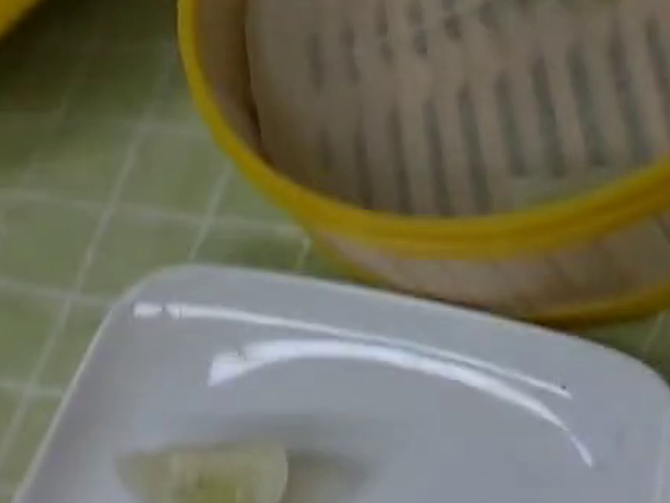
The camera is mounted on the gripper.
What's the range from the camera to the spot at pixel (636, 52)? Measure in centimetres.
47.2
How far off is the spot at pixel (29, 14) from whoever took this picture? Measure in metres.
0.644
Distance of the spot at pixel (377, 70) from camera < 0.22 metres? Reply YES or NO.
NO
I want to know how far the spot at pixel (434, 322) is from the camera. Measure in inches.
18.6
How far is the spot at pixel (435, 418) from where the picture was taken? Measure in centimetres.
46.8
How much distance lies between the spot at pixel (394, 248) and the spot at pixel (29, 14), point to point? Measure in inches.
10.5
